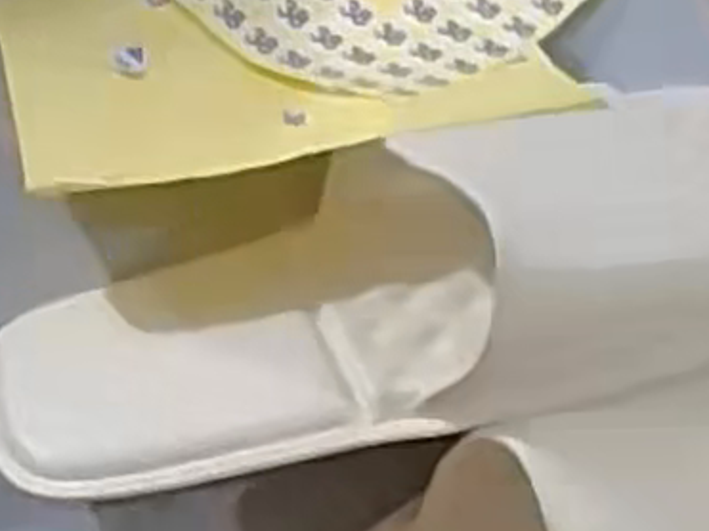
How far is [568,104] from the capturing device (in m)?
0.374

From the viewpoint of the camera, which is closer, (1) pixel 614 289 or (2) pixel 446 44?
(1) pixel 614 289

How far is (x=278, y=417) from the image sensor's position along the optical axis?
0.341 meters

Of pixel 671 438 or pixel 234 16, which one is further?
pixel 234 16

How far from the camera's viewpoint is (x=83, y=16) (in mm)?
420

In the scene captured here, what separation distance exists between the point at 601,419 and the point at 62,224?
16.3cm

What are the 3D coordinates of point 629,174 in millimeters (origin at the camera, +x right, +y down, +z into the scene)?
(71, -23, 360)

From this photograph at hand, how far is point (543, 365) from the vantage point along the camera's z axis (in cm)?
34.1

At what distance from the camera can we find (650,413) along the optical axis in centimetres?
35.0

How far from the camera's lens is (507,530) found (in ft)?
1.232

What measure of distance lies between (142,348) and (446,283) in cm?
8.3

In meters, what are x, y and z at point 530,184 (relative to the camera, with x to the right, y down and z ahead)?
(0.044, -0.020, 0.345)

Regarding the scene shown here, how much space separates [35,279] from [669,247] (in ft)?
0.579

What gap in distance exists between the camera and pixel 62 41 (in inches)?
16.35

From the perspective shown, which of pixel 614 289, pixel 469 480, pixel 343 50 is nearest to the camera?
pixel 614 289

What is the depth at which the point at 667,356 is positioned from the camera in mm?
352

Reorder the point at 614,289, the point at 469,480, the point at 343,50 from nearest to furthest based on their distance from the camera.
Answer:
1. the point at 614,289
2. the point at 469,480
3. the point at 343,50

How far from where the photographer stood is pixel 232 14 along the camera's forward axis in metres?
0.425

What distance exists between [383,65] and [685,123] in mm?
90

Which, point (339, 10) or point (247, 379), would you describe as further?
point (339, 10)

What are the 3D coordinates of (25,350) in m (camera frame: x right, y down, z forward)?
(-0.088, 0.023, 0.363)

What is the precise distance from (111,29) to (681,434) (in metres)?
0.207

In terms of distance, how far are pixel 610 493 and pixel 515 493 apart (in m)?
0.038
